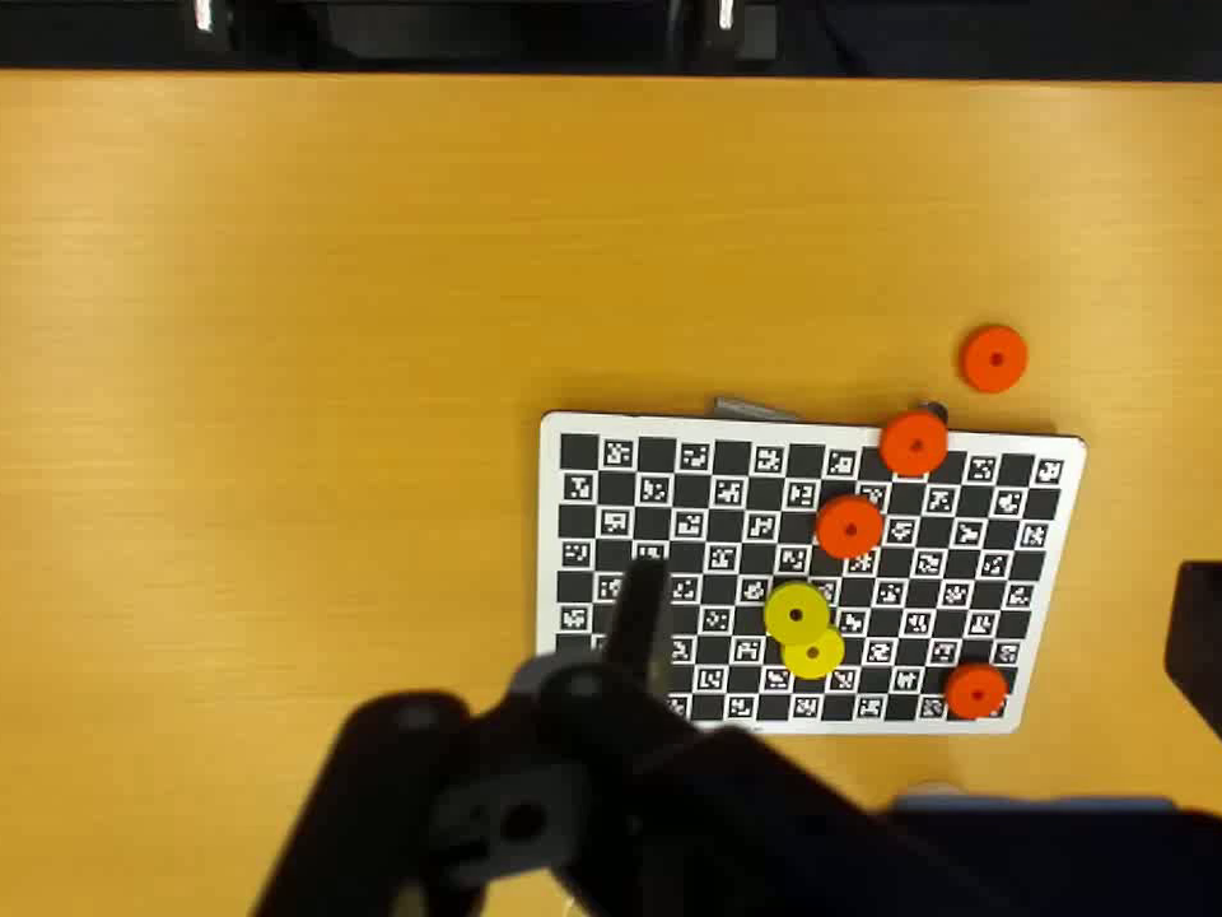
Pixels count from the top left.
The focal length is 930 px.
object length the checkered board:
29.7 centimetres
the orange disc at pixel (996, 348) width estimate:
3.7 centimetres
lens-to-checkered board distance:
50.2 centimetres
